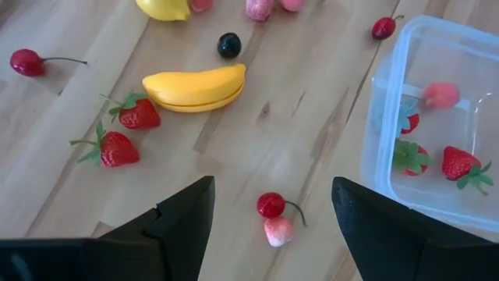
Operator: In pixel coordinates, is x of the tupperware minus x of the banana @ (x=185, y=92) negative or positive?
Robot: positive
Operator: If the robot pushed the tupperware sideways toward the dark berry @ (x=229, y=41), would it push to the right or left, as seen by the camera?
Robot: left
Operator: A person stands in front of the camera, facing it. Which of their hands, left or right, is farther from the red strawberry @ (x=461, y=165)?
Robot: right
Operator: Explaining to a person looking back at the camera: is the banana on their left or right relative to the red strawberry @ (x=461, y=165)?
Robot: right
